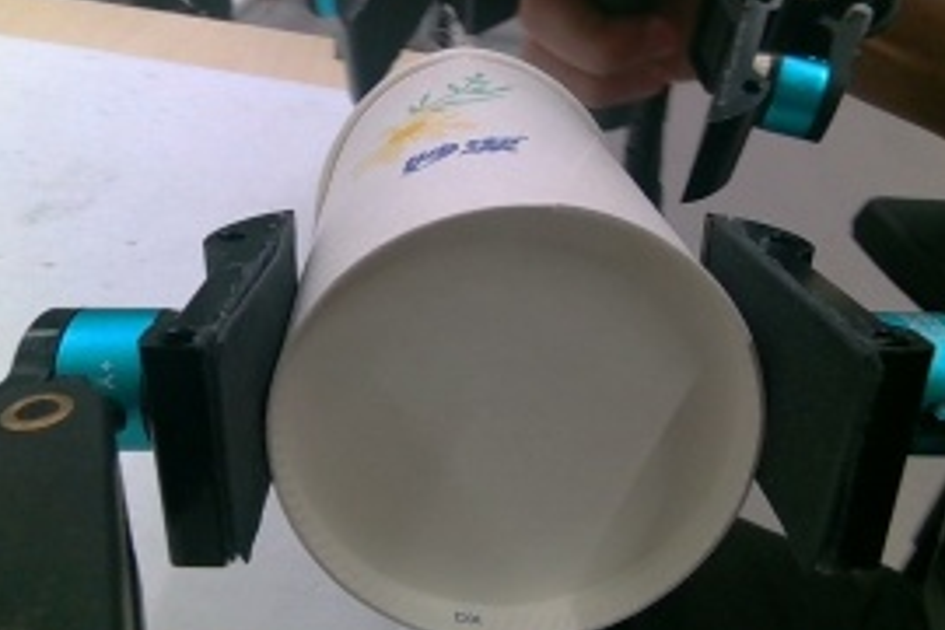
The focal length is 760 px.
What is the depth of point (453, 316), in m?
0.077
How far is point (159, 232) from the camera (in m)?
0.328
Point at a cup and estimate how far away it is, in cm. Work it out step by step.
Pixel: (516, 414)
Endpoints: (288, 518), (666, 229)
Apparent size = sqrt((666 - 288)^2 + (518 - 229)^2) = 476 px
Real size ≈ 5.1 cm
Depth = focal length * real size / apparent size = 760 * 5.1 / 476 = 8.1 cm
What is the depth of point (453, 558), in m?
0.086
